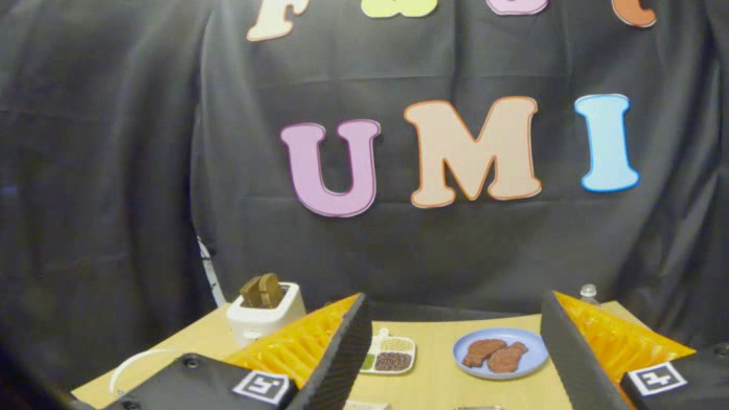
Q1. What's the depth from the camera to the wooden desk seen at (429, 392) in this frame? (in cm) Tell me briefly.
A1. 55.3 cm.

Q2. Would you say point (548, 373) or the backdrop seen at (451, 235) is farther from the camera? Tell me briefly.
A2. The backdrop seen at (451, 235), it's more distant.

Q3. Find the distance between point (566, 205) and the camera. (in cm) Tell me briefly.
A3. It's roughly 81.6 cm from the lens.

